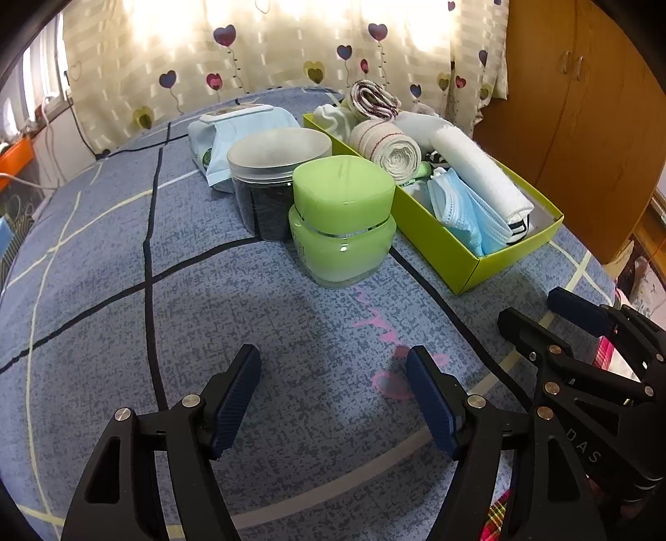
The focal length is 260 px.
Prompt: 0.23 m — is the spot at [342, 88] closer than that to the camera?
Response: no

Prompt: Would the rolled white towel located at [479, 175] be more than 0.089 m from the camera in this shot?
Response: yes

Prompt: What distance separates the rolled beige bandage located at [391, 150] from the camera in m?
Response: 0.17 m

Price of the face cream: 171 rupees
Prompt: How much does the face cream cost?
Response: 171 rupees

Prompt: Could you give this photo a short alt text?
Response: Robot grippers reach over a blue patterned bedspread holding two jars and a box of rolled cloths.

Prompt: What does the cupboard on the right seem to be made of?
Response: It seems to be made of brown wood or a wood-look board.

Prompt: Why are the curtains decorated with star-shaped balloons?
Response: They aren't; the balloons are heart-shaped.

